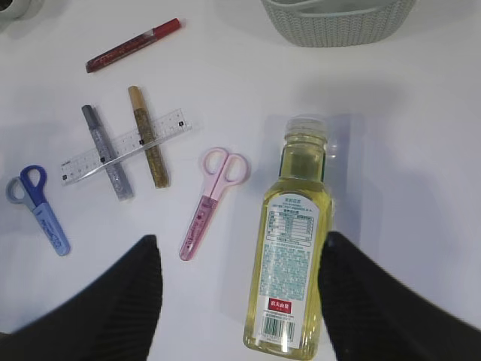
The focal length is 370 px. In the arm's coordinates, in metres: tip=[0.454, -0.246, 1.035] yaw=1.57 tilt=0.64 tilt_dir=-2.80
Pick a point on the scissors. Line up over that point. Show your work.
Scissors: pixel (34, 199)
Spot straight below the gripper: (290, 236)
Offset right in the image ≈ -0.306 m
Offset up in the image ≈ 0.044 m
Image right, in the arm's axes = (cos(yaw), sin(yaw)) = (cos(1.57), sin(1.57)) = (0.001, 1.000)
Image up, in the arm's axes = (-sin(yaw), cos(yaw)) = (-1.000, 0.001)
Move = offset right · image right + offset up · image up = -0.306 · (0.001, 1.000) + 0.044 · (-1.000, 0.001) = (-0.044, -0.306) m
Target = tip + move = (0.454, -0.246) + (-0.044, -0.306) = (0.410, -0.552) m
Distance to move = √((-0.044)² + (-0.306)²) = 0.309 m
Lined up before moving (within 0.02 m)? 0.309 ≥ 0.02, so no
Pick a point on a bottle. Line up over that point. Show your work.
Bottle: pixel (282, 323)
Spot straight below the gripper: (290, 236)
Offset right in the image ≈ -0.008 m
Offset up in the image ≈ -0.066 m
Image right, in the arm's axes = (cos(yaw), sin(yaw)) = (cos(1.57), sin(1.57)) = (0.001, 1.000)
Image up, in the arm's axes = (-sin(yaw), cos(yaw)) = (-1.000, 0.001)
Move = offset right · image right + offset up · image up = -0.008 · (0.001, 1.000) + (-0.066) · (-1.000, 0.001) = (0.066, -0.008) m
Target = tip + move = (0.454, -0.246) + (0.066, -0.008) = (0.520, -0.254) m
Distance to move = √(0.066² + (-0.008)²) = 0.066 m
Lined up before moving (within 0.02 m)? 0.066 ≥ 0.02, so no
